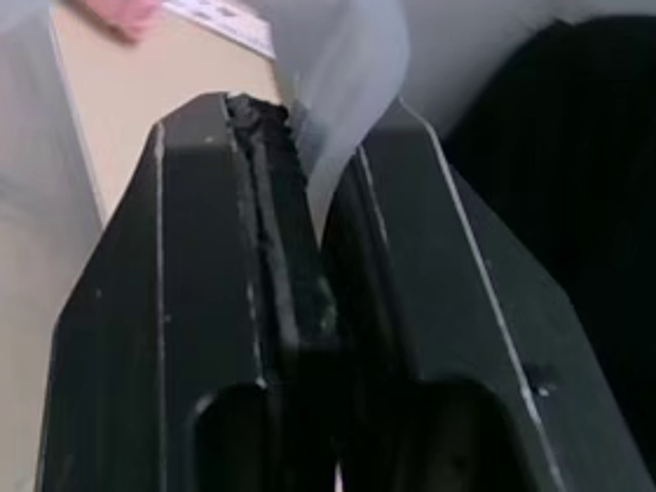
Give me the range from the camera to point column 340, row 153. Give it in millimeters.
69 mm
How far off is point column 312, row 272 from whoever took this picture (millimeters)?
66 mm
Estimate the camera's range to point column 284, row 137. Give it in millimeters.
72 mm
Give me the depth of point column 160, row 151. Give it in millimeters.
73 mm
